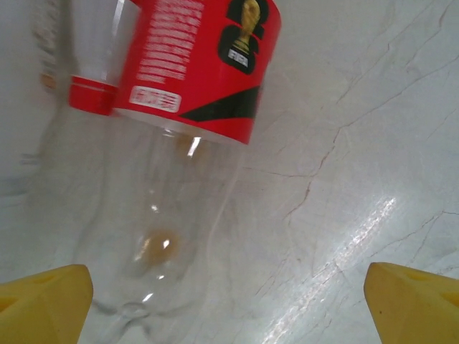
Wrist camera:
Robot, how far up or down in your own frame do you need to shift to line up with the bottle seen at 199,54?
Up by 66mm.
Relative to the hand, does the bottle seen at 199,54 fall on the left or right?
Left.
Along the gripper's pointing direction, how far is the fingertip plane from the bottle seen at 199,54?
50mm.
